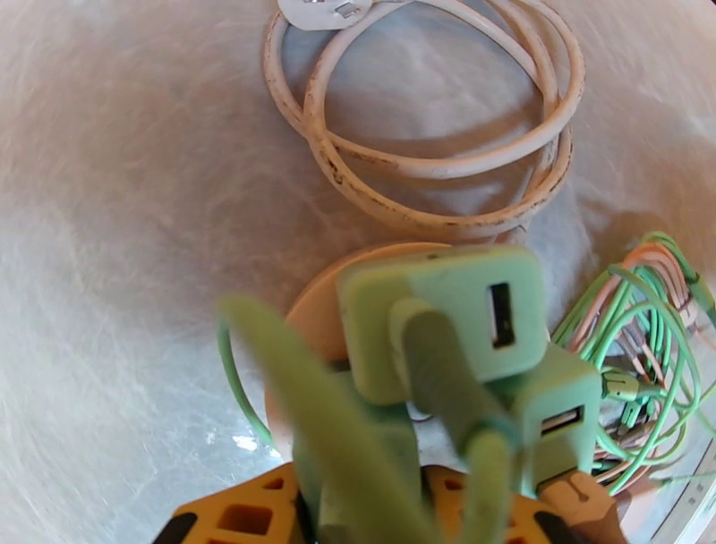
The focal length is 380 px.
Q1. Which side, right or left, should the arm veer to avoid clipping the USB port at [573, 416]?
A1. left

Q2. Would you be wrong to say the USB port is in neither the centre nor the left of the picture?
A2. no

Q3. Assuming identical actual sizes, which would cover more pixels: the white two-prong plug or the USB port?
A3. the USB port

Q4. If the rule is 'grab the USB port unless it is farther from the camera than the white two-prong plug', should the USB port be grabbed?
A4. yes

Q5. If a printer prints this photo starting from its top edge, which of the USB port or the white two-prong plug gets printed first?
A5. the white two-prong plug

